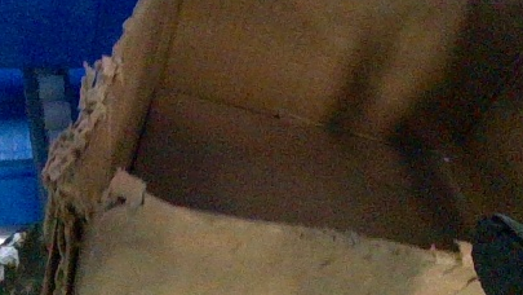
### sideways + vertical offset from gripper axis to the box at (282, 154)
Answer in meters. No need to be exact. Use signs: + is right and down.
[0.04, 0.18]

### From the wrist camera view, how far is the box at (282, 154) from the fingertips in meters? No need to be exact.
0.35

